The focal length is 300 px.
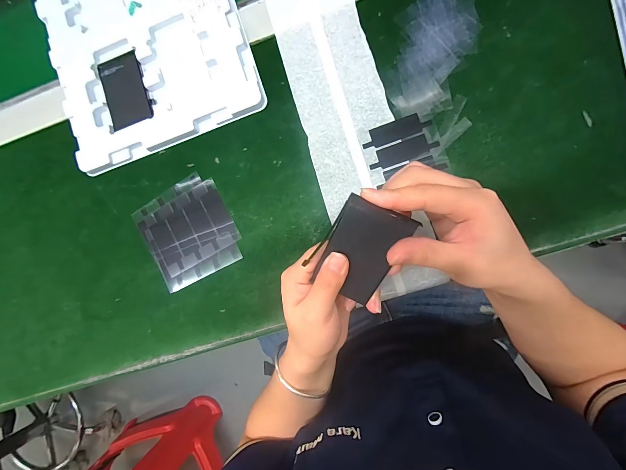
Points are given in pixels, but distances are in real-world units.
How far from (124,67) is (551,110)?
442mm

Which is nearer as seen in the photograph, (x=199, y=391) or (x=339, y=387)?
(x=339, y=387)

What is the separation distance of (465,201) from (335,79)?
0.20 metres

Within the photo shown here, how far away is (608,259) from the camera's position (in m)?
0.91

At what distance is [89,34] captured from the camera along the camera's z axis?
1.115 ft

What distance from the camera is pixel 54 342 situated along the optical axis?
34.6cm

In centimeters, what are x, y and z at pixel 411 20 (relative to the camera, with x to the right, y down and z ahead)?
(9.9, -21.6, 30.1)

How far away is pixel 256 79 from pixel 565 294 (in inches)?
13.48

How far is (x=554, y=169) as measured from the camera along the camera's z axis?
27.8 centimetres

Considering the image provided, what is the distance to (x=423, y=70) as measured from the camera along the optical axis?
298 mm

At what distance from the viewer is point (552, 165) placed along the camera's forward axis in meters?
0.28

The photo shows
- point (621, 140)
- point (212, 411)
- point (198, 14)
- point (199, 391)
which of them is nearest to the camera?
point (621, 140)

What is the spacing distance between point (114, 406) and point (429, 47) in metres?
1.49

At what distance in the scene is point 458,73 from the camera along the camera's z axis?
0.29 meters

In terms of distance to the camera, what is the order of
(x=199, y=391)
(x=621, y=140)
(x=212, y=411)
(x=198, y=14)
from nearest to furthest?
(x=621, y=140), (x=198, y=14), (x=212, y=411), (x=199, y=391)

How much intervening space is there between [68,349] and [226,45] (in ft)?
1.26

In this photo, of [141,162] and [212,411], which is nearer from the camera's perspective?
[141,162]

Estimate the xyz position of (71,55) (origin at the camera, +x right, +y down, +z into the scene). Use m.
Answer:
(-0.273, -0.203, 0.339)

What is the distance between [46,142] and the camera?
0.36 metres

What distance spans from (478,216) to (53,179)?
451 millimetres

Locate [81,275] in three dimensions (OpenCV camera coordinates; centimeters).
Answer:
(-26.3, 4.6, 34.2)

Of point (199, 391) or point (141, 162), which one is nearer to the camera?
point (141, 162)

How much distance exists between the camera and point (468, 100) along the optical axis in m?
0.29
